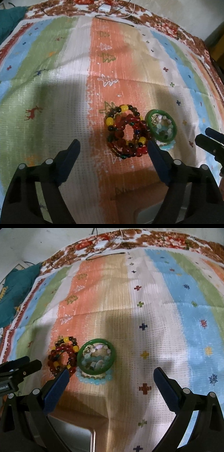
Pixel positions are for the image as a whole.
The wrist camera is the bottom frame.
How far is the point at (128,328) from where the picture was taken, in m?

That's 0.207 metres.

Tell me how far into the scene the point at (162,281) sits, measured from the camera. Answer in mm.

Its depth is about 235 millimetres.

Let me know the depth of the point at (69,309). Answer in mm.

It's 274 millimetres away.

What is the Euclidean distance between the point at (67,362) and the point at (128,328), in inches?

The distance is about 5.6 inches.

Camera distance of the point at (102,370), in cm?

It's roughly 17.3 centimetres from the lens.

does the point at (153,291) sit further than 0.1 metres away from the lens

yes

